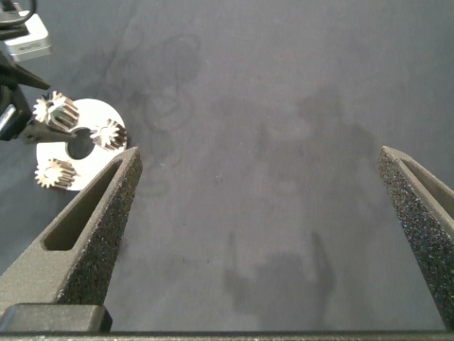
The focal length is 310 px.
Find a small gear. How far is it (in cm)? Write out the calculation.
Pixel: (55, 173)
Edge pixels: (54, 187), (56, 159)
Size in the image = sqrt((56 - 54)**2 + (187 - 159)**2) = 28 px
True size ~ 3.9 cm
Distance = focal length * true size / size in the image = 310 * 3.9 / 28 = 43.2 cm
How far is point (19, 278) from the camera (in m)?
0.07
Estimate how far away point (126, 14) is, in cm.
49.8
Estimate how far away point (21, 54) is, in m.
0.35
